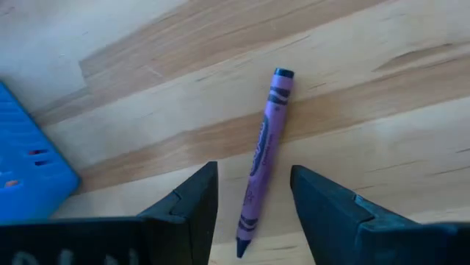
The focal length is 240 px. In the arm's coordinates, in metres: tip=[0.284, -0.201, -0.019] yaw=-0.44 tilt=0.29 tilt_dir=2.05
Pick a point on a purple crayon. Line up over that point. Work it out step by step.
Purple crayon: at (283, 77)
Where the gripper would land: (262, 173)
Error right in the image ≈ 0.009 m
Error up in the image ≈ 0.043 m
Image right, in the arm's axes = (cos(yaw), sin(yaw)) = (cos(-0.44), sin(-0.44)) = (0.905, -0.426)
Image up, in the arm's axes = (-sin(yaw), cos(yaw)) = (0.426, 0.905)
Move = error right · image right + error up · image up = 0.009 · (0.905, -0.426) + 0.043 · (0.426, 0.905) = (0.026, 0.035) m
Target = tip + move = (0.284, -0.201) + (0.026, 0.035) = (0.310, -0.166) m
Length of the move = √(0.026² + 0.035²) = 0.044 m
Already lined up (within 0.02 m)? 0.044 ≥ 0.02, so no
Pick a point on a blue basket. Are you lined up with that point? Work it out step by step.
Blue basket: at (40, 180)
Where the gripper would land: (262, 173)
Error right in the image ≈ -0.108 m
Error up in the image ≈ -0.006 m
Image right, in the arm's axes = (cos(yaw), sin(yaw)) = (cos(-0.44), sin(-0.44)) = (0.905, -0.426)
Image up, in the arm's axes = (-sin(yaw), cos(yaw)) = (0.426, 0.905)
Move = error right · image right + error up · image up = -0.108 · (0.905, -0.426) + (-0.006) · (0.426, 0.905) = (-0.100, 0.041) m
Target = tip + move = (0.284, -0.201) + (-0.100, 0.041) = (0.184, -0.160) m
Length of the move = √((-0.100)² + 0.041²) = 0.108 m
Lined up (within 0.02 m)? 0.108 ≥ 0.02, so no
